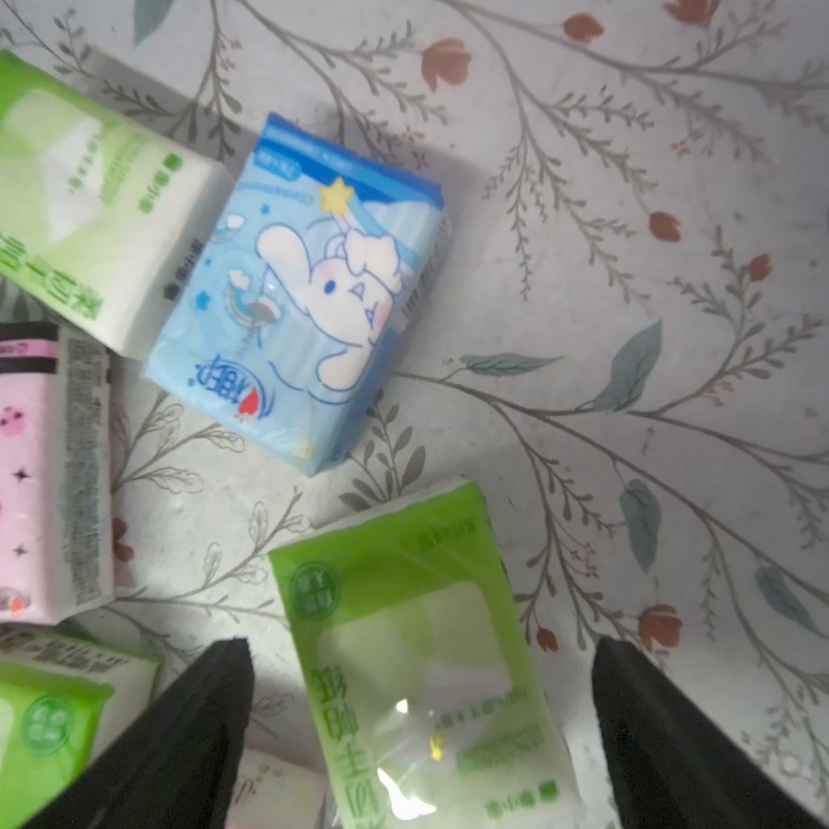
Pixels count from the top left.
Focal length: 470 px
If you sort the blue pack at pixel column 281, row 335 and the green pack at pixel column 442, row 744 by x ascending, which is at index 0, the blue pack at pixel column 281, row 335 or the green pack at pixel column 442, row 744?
The blue pack.
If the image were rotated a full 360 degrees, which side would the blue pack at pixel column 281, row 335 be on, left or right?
Left.
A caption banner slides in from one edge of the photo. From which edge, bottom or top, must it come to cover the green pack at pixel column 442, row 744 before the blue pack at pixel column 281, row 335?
Bottom.
